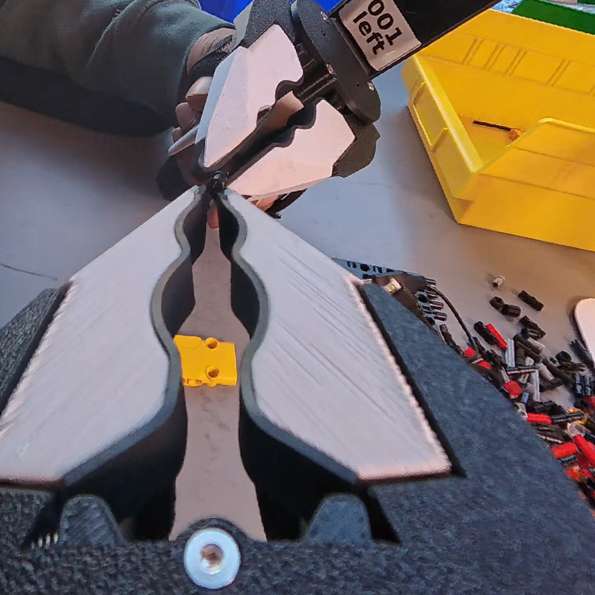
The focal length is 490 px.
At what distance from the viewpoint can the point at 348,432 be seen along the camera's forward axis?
2.90 inches

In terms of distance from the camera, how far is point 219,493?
216 mm

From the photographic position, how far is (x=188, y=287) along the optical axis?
0.334 ft

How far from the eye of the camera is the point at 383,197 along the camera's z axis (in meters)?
0.40

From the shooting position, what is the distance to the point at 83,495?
62mm

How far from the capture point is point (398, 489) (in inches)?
2.71

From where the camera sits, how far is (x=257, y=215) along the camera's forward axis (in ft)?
0.39

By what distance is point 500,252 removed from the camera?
1.306 ft
